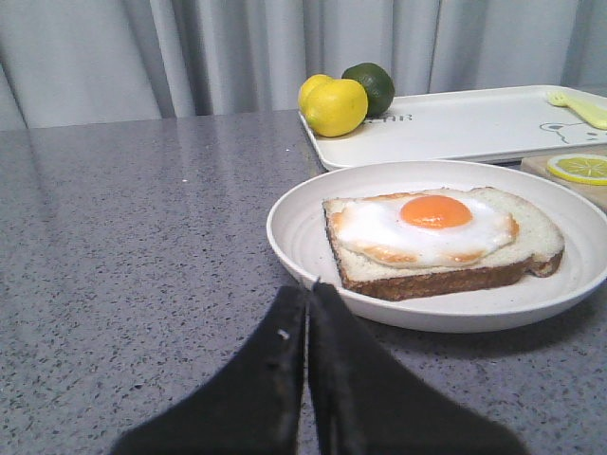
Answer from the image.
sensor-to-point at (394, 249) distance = 25.5 centimetres
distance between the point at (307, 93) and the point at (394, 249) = 35.7 centimetres
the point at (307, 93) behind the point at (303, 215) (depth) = 24.2 centimetres
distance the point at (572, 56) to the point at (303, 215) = 63.8 centimetres
